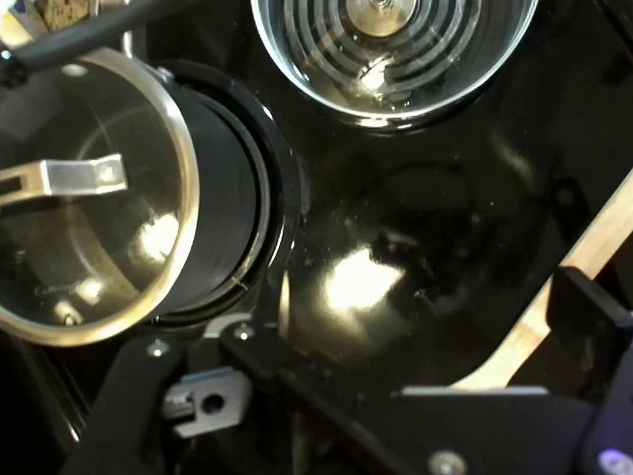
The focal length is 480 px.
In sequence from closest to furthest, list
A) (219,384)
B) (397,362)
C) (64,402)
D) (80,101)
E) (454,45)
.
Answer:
(219,384) < (80,101) < (454,45) < (397,362) < (64,402)

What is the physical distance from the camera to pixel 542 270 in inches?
13.99

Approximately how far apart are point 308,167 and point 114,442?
324 mm

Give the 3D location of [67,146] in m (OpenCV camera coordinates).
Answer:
(-0.160, -0.058, 0.316)

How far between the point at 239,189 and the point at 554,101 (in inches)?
9.41

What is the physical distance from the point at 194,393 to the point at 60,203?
0.826 ft

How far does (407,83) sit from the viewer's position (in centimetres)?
36.1

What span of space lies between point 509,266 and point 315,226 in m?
0.152

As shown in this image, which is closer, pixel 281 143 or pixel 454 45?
pixel 454 45

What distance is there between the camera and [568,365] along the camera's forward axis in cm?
35.3

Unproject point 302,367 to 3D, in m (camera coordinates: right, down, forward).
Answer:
(-0.003, 0.025, 0.094)

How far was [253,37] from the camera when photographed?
0.397m

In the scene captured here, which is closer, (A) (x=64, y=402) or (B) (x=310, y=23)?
(B) (x=310, y=23)

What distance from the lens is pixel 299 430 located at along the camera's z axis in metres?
0.097

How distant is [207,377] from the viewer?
0.363ft

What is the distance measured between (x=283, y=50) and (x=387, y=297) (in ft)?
0.691

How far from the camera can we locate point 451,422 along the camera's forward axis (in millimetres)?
84

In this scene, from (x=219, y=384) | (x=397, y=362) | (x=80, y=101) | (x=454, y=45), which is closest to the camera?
(x=219, y=384)

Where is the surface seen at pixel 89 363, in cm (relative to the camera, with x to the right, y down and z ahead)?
(-20.1, 11.2, 43.5)

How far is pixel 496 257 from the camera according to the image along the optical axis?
0.362 metres

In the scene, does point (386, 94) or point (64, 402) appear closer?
point (386, 94)

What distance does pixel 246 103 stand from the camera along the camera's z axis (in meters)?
0.393

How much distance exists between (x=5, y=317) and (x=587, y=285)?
0.993 ft
